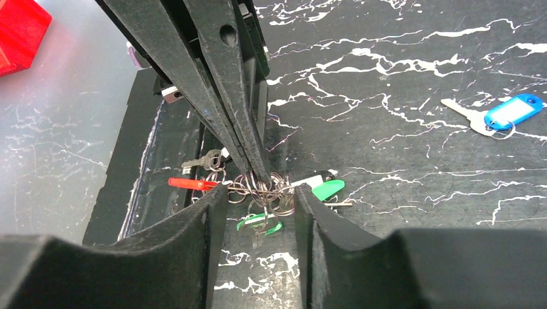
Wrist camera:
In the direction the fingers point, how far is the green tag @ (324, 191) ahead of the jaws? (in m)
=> ~0.056 m
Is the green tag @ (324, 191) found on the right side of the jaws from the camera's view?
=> yep
